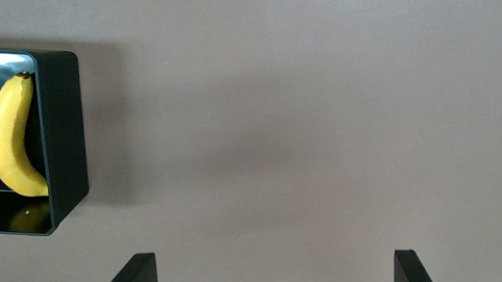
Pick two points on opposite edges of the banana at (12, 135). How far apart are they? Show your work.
Real size ~ 15.7 cm
Opposite edges: (5, 82), (21, 194)
Size in the image = sqrt((21 - 5)**2 + (194 - 82)**2) = 113 px
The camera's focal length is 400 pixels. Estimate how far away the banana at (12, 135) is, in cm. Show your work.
Distance from the camera = focal length * real size / size in the image = 400 * 15.7 / 113 = 55.6 cm
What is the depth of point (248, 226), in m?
0.619
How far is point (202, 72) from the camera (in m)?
0.567
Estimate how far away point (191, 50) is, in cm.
56.0
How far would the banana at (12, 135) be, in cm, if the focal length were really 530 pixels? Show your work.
Distance from the camera = focal length * real size / size in the image = 530 * 15.7 / 113 = 73.6 cm
